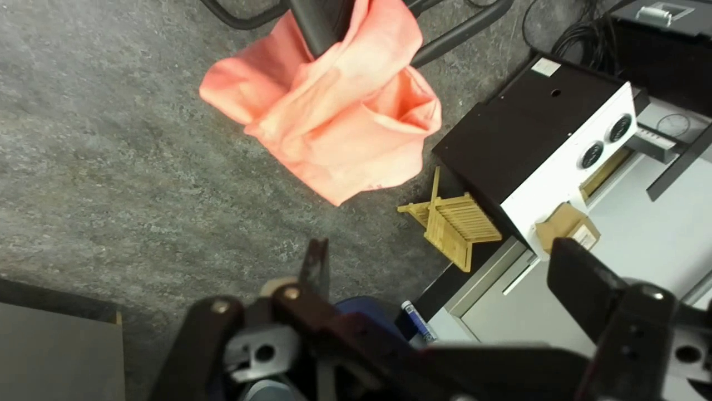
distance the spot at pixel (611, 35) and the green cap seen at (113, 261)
This photo doesn't show any green cap.
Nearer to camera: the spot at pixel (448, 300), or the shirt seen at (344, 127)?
Looking at the spot at pixel (448, 300) and the shirt seen at (344, 127), what sits nearer the lens is the shirt seen at (344, 127).
